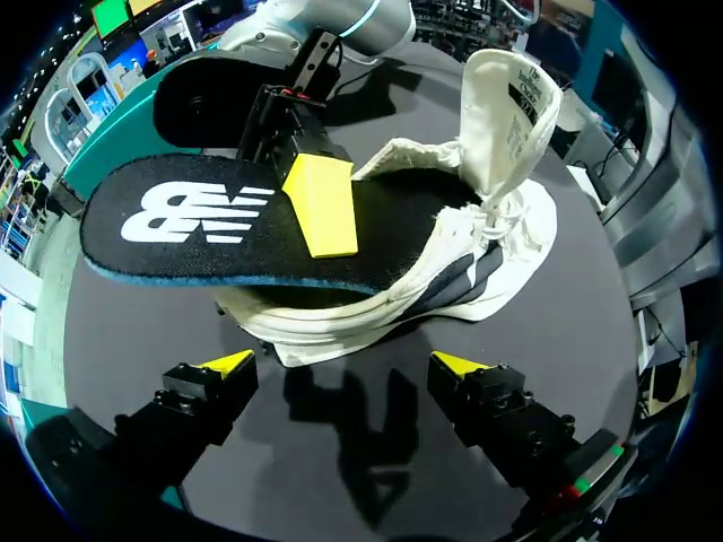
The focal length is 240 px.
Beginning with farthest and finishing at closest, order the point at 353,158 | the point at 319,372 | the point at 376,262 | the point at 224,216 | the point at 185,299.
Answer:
the point at 353,158 → the point at 185,299 → the point at 319,372 → the point at 376,262 → the point at 224,216

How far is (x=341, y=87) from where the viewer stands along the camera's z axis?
344mm

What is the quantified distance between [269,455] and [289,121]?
0.232m

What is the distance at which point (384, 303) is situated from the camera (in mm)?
102

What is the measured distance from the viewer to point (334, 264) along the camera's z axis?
0.087m

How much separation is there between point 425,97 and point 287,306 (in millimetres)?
413

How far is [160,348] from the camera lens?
0.580ft

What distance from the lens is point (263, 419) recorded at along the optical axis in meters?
0.155

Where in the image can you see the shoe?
[453, 264]

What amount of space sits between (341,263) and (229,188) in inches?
2.05

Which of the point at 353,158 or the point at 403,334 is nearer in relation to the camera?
the point at 403,334

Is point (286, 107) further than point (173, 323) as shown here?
No

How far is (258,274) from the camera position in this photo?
0.225 feet

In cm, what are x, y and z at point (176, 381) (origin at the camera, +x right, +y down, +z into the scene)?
(-5.9, 3.7, 5.7)

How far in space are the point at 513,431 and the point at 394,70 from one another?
23.23 inches

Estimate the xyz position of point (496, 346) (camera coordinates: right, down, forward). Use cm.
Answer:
(12.1, 6.4, 17.0)

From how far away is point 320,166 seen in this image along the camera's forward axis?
0.277 ft

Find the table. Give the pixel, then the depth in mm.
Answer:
[373,451], 144 mm

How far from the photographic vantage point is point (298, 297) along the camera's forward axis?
109mm
